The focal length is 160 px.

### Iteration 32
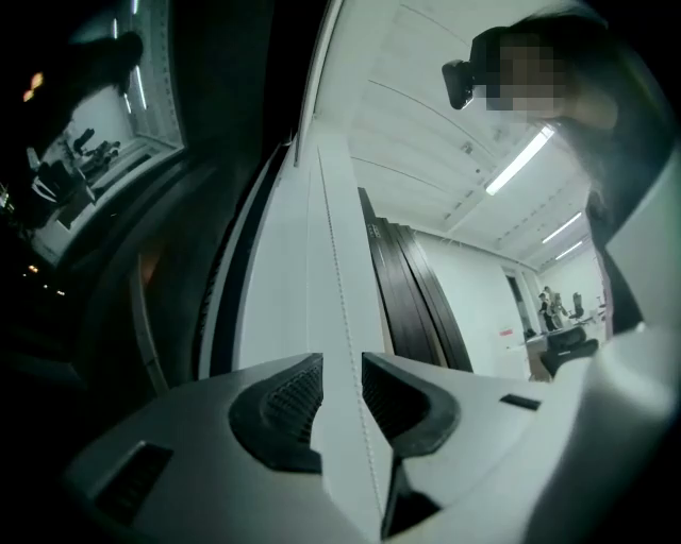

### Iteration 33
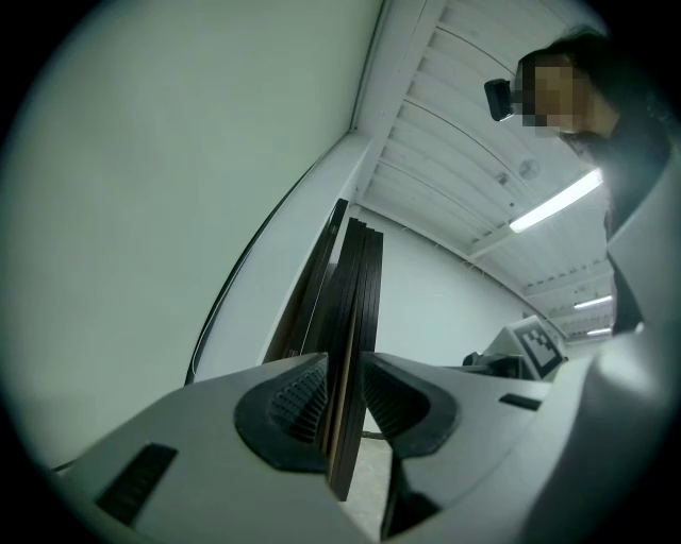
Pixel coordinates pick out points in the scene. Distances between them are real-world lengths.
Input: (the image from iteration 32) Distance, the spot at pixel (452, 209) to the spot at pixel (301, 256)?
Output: That's roughly 2.59 meters.
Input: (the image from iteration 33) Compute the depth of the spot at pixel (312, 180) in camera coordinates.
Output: Approximately 0.89 meters.
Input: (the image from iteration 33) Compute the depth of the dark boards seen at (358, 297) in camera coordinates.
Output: Its depth is about 0.90 meters.
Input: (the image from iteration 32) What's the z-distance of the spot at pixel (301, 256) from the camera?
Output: Roughly 0.32 meters from the viewpoint.
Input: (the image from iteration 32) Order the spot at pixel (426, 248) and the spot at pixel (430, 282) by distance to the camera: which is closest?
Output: It's the spot at pixel (430, 282).
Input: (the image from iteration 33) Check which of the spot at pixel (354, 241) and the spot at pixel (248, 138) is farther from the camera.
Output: The spot at pixel (354, 241), it's more distant.
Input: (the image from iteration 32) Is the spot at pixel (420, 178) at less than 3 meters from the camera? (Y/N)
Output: Y
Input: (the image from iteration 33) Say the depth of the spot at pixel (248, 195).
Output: That's 0.52 meters.
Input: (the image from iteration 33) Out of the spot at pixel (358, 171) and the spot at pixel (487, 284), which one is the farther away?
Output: I'd go with the spot at pixel (487, 284).
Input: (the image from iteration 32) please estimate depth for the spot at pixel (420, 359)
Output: Maybe 0.46 meters.
